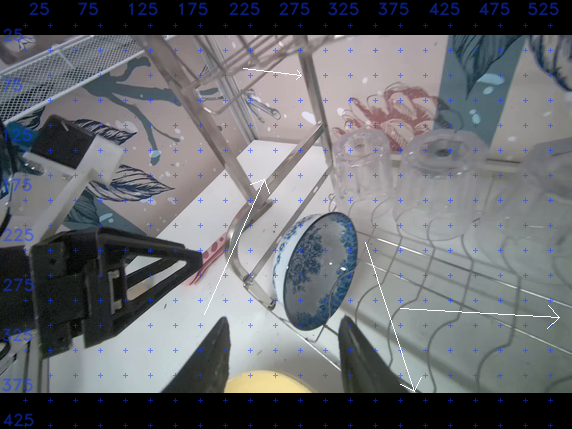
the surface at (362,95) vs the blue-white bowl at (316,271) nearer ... The blue-white bowl at (316,271)
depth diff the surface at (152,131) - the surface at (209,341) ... 46 cm
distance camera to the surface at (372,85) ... 40 cm
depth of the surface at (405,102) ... 39 cm
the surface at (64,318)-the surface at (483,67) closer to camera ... The surface at (64,318)
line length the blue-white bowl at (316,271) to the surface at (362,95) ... 37 cm
